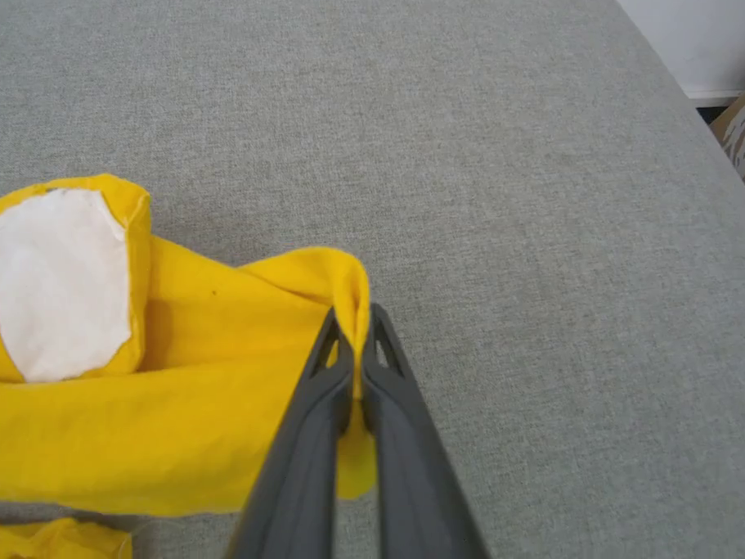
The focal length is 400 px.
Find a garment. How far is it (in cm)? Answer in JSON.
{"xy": [132, 430], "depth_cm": 10.9}
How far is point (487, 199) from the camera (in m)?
0.206
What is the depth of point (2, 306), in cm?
12.5
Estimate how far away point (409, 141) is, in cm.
21.8
